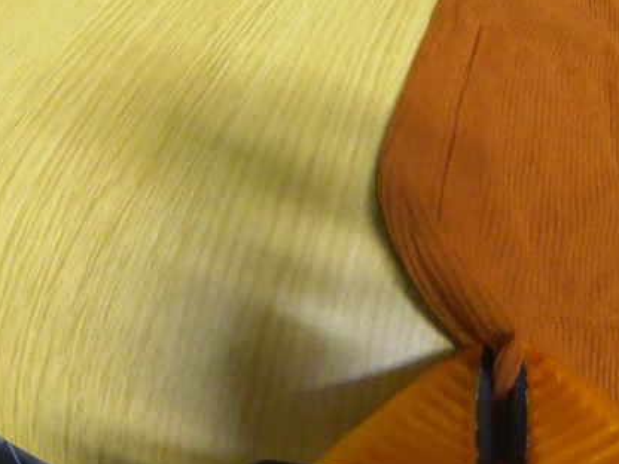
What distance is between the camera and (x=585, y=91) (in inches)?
7.28

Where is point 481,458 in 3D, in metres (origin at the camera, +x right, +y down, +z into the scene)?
(0.031, 0.058, 0.090)

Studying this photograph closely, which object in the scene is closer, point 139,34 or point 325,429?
point 325,429

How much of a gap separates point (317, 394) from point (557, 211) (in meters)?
0.119

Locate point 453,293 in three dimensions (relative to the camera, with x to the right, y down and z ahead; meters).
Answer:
(0.046, 0.024, 0.152)

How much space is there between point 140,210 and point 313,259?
62mm

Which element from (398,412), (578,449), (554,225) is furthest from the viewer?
(554,225)

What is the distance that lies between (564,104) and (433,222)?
0.094 metres

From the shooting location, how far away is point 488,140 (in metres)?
0.174

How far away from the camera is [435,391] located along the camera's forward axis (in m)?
0.122

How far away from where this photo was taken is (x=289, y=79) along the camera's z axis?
17.8 centimetres

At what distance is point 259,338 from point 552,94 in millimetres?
168

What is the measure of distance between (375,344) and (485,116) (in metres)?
0.110

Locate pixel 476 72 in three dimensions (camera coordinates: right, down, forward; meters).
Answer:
(0.069, -0.078, 0.184)

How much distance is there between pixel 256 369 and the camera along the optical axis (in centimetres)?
14.7

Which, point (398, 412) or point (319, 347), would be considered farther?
point (319, 347)

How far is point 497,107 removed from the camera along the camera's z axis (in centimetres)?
17.9

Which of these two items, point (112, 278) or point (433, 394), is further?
point (112, 278)

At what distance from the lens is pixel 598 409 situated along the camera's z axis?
9.8cm

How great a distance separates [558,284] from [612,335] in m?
0.033

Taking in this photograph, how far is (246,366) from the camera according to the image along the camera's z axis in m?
0.147

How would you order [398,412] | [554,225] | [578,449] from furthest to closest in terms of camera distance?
[554,225]
[398,412]
[578,449]

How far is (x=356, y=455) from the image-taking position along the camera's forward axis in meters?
0.100
